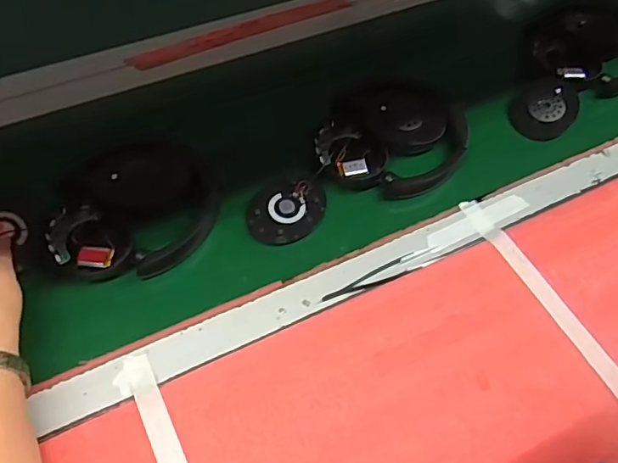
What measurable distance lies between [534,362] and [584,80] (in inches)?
14.40

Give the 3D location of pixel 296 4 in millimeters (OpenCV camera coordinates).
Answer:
(-17, -308, 688)

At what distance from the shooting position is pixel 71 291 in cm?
45.7

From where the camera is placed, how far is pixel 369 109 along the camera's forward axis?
54.8cm

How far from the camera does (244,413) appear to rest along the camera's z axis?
0.40 meters

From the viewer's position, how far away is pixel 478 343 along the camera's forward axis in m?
0.44

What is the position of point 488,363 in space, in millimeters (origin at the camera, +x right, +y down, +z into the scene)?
(151, 111, 428)

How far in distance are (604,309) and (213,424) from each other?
35.5cm

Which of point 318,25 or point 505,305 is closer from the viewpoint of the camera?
point 505,305

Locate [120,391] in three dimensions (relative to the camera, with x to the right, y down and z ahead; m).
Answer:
(-0.154, 0.131, 0.416)

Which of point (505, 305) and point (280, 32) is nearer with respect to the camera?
point (505, 305)

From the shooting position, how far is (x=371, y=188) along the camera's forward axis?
1.731 ft

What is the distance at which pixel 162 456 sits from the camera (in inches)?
15.03

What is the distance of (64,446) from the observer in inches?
15.03

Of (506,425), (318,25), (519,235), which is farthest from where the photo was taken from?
(318,25)

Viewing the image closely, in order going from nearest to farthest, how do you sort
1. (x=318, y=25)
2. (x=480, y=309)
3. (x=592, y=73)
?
(x=480, y=309), (x=592, y=73), (x=318, y=25)

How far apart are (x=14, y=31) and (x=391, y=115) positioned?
0.63 m

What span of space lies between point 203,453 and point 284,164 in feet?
1.12

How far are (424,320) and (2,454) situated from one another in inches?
12.95

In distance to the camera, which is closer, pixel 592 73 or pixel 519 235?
pixel 519 235

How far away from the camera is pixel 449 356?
430 millimetres

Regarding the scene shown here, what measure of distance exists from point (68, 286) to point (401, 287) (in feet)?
0.99

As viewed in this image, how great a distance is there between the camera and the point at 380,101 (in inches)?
21.73
